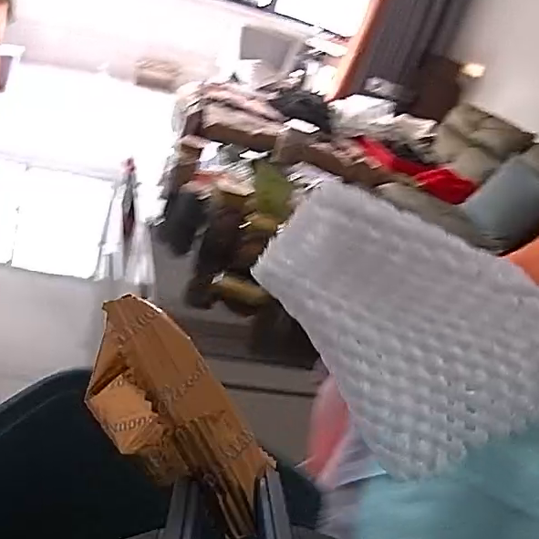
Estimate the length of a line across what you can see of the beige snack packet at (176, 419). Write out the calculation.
Real size ≈ 2.7 cm
Opposite edges: (127, 454), (223, 387)
Size in the image = √((223 - 127)² + (454 - 387)²) = 117 px
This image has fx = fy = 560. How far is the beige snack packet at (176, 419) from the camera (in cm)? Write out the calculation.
Depth = focal length · real size / size in the image = 560 · 2.7 / 117 = 12.9 cm
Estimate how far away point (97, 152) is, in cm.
275.9
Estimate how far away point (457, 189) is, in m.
2.455
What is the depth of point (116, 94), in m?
3.994
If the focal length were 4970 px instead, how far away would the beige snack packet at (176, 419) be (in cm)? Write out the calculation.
Depth = focal length · real size / size in the image = 4970 · 2.7 / 117 = 114.7 cm
